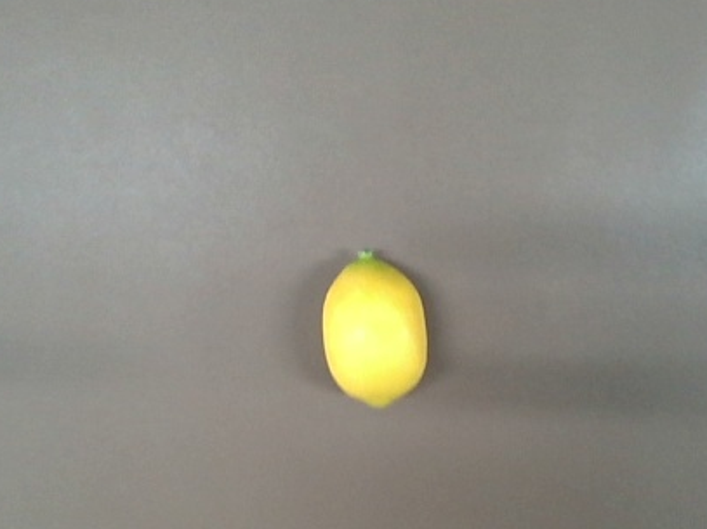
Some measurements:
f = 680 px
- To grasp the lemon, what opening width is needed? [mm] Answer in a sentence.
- Width-wise, the lemon comes in at 62 millimetres.
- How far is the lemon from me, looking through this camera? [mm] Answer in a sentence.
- The camera's distance to the lemon comes out to 382 millimetres.
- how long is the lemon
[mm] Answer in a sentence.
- Measured end to end, the lemon is approximately 91 millimetres.
